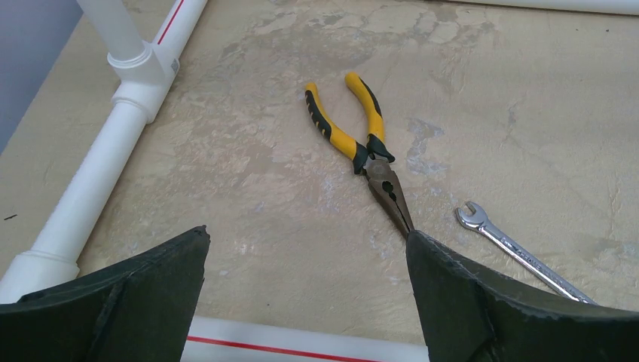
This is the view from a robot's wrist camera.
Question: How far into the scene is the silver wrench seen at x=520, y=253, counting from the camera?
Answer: Close to 22.3 cm.

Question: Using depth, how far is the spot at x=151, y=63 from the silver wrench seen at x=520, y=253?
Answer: It comes to 31.1 cm.

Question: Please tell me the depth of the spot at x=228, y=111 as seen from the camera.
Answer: Roughly 28.6 cm.

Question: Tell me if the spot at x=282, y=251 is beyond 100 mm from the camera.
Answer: yes

